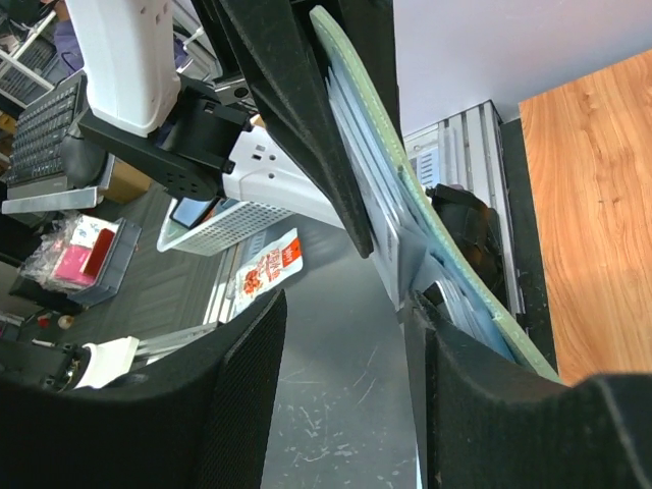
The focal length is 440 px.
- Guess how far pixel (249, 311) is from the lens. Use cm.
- 12 cm.
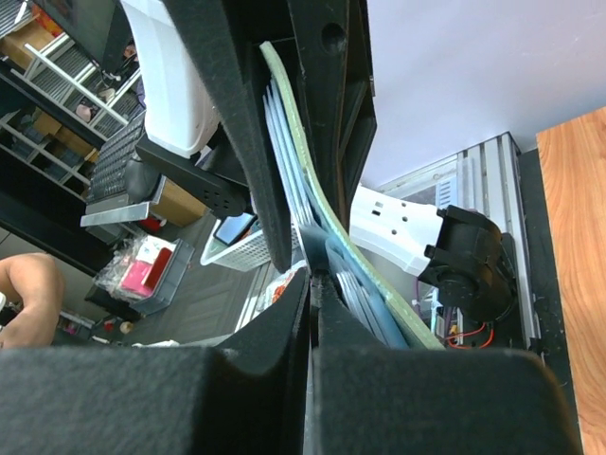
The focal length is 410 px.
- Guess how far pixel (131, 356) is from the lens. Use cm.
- 3 cm.
